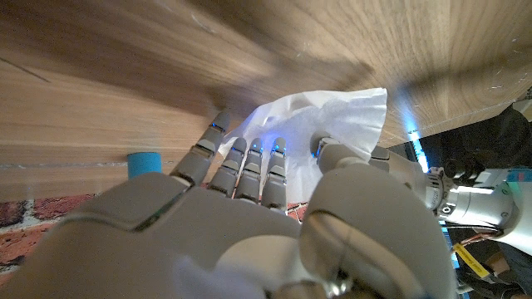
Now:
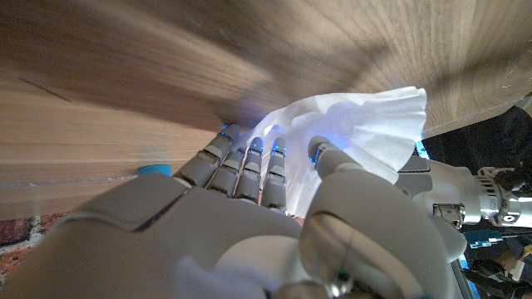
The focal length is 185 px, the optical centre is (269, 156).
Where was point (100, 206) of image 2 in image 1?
on the gripper
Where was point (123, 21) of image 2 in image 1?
out of view
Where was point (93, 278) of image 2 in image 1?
on the gripper
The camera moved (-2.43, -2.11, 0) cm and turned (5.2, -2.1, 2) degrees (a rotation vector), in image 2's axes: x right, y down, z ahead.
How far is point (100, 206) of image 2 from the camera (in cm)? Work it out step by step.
Match in image 1: it moves with the camera, so can't triangulate
Depth ≈ 5.4 cm
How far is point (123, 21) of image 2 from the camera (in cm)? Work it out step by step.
Match in image 1: out of view, so can't triangulate
Depth ≈ 6.5 cm
